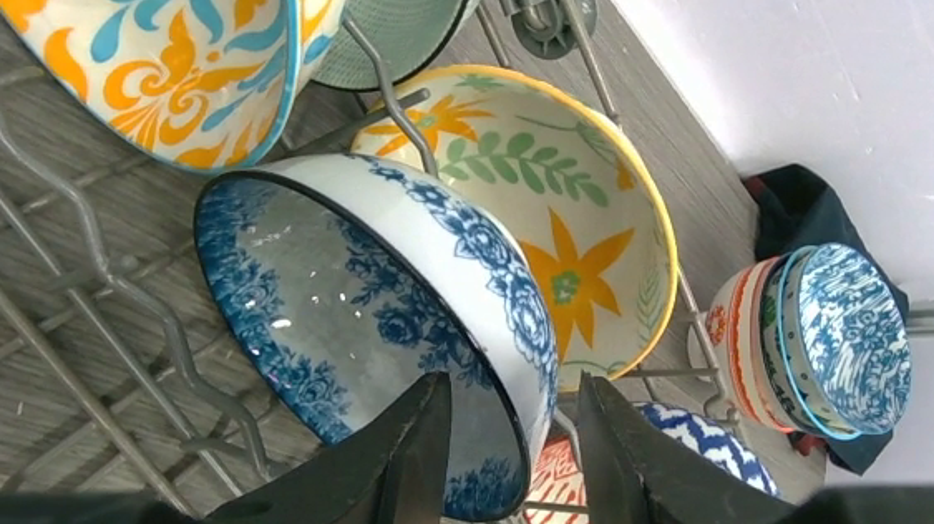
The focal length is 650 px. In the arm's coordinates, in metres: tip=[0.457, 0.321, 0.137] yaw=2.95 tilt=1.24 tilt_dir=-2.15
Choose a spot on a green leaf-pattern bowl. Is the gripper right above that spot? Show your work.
Green leaf-pattern bowl: pixel (518, 145)
Spot straight below the gripper: (512, 387)
Gap right in the image ≈ 0.056 m
Gap up in the image ≈ 0.094 m
Image right, in the arm's axes = (cos(yaw), sin(yaw)) = (cos(2.95), sin(2.95)) = (-0.982, 0.190)
Image up, in the arm's axes = (-sin(yaw), cos(yaw)) = (-0.190, -0.982)
Move = gap right × image right + gap up × image up = 0.056 × (-0.982, 0.190) + 0.094 × (-0.190, -0.982) = (-0.073, -0.082) m
Target = tip + move = (0.457, 0.321) + (-0.073, -0.082) = (0.384, 0.239) m
Length of the move = √((-0.073)² + (-0.082)²) = 0.110 m
Lined up (within 0.02 m)? 0.110 ≥ 0.02, so no
